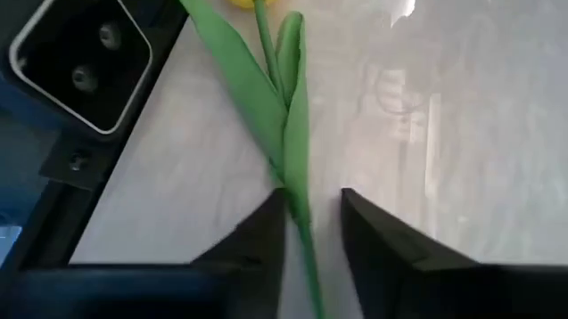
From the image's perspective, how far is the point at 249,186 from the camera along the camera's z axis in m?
0.10

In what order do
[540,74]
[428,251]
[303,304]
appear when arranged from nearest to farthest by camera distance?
[428,251]
[303,304]
[540,74]

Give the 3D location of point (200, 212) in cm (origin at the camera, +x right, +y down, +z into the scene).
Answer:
(-3.0, 1.9, 10.2)

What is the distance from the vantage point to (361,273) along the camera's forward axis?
8.5 centimetres

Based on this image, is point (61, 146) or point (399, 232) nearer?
point (399, 232)

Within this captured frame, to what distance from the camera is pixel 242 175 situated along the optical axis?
4.15 inches

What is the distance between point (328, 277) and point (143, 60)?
106 mm

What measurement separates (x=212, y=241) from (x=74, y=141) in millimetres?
62

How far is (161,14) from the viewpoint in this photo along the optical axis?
13.1 cm

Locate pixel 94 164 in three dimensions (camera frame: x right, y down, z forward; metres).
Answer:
(-0.068, 0.002, 0.102)

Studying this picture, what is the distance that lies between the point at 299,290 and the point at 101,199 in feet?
0.25

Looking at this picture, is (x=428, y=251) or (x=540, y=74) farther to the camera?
(x=540, y=74)

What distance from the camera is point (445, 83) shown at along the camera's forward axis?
0.374ft

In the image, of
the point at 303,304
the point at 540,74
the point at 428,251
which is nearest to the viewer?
the point at 428,251

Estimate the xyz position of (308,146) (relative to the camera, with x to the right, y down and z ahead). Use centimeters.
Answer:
(0.9, -0.5, 10.6)

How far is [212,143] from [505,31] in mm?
136

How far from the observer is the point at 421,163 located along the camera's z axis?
0.344 feet

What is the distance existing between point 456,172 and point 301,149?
0.187ft

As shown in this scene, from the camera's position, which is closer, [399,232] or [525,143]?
[399,232]

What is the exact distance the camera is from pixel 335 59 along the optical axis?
0.12 metres

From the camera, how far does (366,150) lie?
4.20 inches

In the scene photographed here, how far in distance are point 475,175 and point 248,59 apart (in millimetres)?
99

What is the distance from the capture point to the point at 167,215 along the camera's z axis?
102mm
